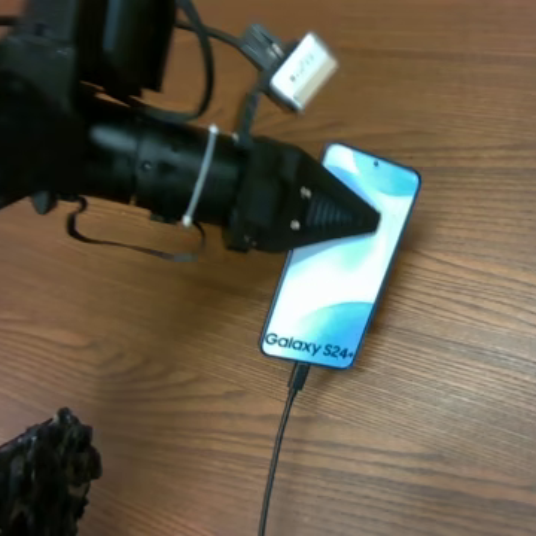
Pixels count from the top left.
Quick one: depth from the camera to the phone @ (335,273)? 0.358 metres.
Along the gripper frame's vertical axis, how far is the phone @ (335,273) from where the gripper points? Down by 0.082 metres.
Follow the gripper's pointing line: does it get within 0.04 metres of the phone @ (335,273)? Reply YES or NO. NO.
